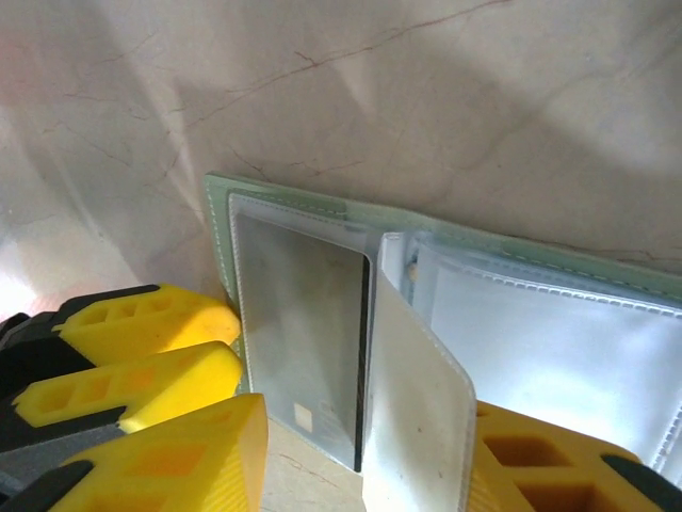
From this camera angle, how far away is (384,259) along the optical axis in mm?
104

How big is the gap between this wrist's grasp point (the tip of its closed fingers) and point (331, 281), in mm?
41

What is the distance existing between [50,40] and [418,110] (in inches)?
7.34

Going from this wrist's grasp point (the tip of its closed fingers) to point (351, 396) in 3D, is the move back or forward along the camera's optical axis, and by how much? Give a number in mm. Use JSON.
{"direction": "forward", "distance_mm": 42}

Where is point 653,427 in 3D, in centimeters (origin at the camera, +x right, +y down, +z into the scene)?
(6.5, 3.5, 8.5)

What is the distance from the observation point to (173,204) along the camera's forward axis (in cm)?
17.5

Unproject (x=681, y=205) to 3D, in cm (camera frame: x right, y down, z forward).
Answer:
(6.4, -1.0, 7.6)

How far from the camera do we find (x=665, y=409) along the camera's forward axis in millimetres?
83

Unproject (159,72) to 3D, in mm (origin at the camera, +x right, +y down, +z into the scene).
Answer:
(-64, -68, 151)

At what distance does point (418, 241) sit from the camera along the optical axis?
4.09 inches

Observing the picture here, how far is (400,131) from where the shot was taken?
10.4cm

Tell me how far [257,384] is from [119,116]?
127 millimetres

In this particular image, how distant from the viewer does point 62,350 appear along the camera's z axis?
0.509 ft

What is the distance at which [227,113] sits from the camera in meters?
0.14

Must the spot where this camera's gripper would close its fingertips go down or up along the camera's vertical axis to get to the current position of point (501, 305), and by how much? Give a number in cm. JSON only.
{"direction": "up", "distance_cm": 2.4}

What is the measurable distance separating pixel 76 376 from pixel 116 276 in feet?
0.37

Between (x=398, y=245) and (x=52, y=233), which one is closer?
(x=398, y=245)

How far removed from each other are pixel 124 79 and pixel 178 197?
5.1 cm

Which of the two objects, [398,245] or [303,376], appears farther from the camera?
[303,376]

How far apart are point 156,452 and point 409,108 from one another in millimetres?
90

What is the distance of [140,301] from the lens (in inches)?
6.54

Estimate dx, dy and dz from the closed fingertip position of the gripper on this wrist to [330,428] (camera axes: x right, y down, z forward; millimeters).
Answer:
(-3, 26, 56)

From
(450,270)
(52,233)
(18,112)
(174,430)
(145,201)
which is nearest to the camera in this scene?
(174,430)

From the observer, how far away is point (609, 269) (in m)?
0.09

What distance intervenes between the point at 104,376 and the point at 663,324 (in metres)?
0.15

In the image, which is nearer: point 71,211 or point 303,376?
point 303,376

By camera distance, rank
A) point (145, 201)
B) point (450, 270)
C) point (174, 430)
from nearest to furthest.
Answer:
point (174, 430)
point (450, 270)
point (145, 201)
